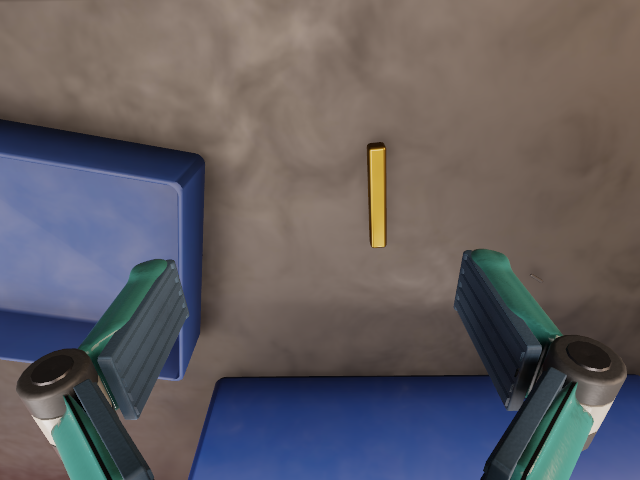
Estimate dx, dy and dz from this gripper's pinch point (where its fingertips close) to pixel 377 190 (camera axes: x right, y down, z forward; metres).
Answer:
(0.045, -0.054, 0.167)

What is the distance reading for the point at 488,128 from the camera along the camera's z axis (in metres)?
0.291

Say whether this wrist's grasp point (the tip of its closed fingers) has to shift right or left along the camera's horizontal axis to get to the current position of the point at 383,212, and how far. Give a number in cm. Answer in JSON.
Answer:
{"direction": "right", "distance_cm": 5.2}

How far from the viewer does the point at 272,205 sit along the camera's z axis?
0.325 meters

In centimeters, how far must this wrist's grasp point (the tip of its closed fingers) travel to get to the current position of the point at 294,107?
18.7

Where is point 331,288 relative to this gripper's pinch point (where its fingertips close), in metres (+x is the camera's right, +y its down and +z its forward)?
(0.011, 0.032, 0.235)

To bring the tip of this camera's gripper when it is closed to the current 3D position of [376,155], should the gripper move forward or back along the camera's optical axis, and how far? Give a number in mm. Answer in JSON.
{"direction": "forward", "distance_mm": 152}

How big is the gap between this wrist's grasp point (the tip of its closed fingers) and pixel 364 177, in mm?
191

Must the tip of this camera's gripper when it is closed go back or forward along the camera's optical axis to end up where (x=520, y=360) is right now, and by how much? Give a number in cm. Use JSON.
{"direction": "back", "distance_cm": 4.2}

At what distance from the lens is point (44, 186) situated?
1.029 ft

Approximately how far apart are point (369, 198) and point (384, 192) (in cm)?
1.3

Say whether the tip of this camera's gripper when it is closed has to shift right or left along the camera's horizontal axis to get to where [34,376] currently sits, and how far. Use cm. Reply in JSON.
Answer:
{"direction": "left", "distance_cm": 6.4}

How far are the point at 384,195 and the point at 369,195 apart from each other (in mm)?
12

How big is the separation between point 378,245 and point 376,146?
3.38 inches

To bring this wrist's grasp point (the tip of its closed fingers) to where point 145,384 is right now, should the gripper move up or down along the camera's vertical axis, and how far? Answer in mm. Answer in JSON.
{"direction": "down", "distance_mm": 26}

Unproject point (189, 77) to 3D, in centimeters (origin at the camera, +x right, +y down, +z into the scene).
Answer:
(-9.3, -11.6, 27.4)

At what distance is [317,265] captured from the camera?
0.357 m

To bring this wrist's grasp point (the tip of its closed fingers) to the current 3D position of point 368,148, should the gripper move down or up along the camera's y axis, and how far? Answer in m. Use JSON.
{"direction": "up", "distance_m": 0.083}

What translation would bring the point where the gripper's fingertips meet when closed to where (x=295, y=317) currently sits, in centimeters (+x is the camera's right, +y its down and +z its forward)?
(-2.5, 6.4, 25.5)

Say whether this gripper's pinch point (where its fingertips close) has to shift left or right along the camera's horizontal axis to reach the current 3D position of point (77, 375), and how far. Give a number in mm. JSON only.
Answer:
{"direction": "left", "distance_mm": 55}
